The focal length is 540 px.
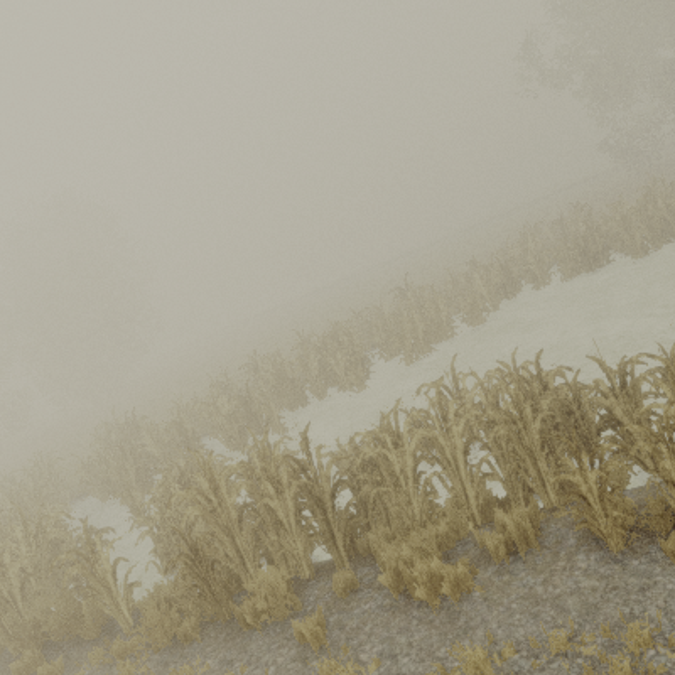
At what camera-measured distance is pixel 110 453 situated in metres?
15.2

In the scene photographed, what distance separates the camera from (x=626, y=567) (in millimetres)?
4757

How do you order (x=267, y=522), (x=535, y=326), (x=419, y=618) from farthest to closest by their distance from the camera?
(x=535, y=326) → (x=267, y=522) → (x=419, y=618)

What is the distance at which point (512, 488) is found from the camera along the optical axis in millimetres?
6728

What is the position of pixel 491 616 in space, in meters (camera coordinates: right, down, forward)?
(1.41, 2.57, 4.85)

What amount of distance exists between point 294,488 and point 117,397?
3374 centimetres

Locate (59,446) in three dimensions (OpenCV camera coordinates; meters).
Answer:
(-14.43, 5.72, 27.71)

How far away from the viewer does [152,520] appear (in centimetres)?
921

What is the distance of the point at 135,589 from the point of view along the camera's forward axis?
9832 mm

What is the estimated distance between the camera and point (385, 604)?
18.4 feet

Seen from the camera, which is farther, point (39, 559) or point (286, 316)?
point (286, 316)

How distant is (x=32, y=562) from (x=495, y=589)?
764 cm

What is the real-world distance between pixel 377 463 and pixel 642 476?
3.36 m

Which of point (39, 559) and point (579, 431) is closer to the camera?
point (579, 431)

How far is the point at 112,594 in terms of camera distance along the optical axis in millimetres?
7077

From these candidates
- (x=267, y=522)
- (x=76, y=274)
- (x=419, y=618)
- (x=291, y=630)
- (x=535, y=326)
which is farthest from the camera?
(x=76, y=274)

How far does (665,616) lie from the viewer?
413 centimetres

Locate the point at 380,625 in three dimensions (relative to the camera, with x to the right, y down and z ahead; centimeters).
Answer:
(43, 292, 534)

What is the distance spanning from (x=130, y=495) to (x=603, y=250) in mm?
15286

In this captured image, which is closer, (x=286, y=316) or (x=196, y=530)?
(x=196, y=530)

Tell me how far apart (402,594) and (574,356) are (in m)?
8.64
